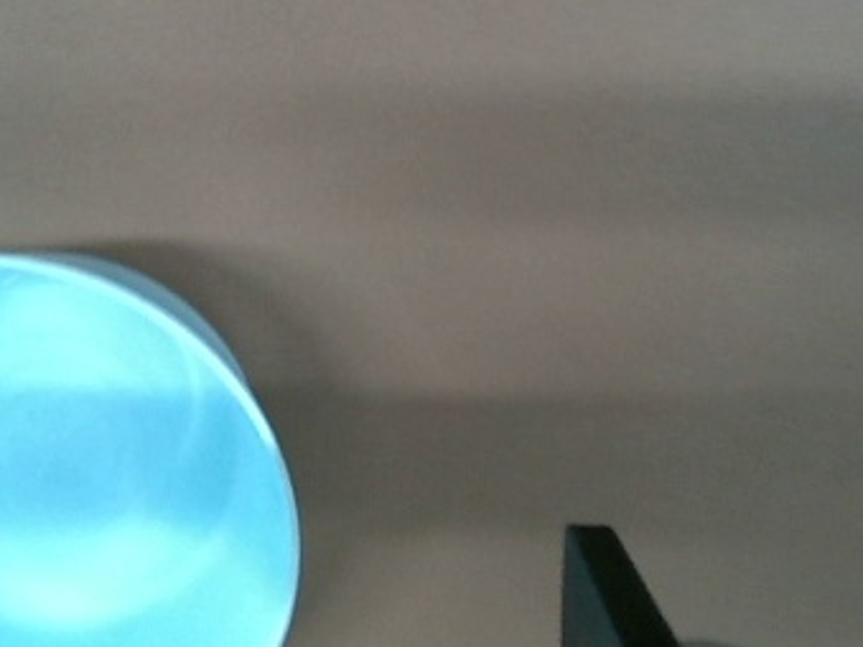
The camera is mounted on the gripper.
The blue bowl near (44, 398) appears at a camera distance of 228 mm.
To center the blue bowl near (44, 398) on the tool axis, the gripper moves 59 mm to the left and 3 mm up.
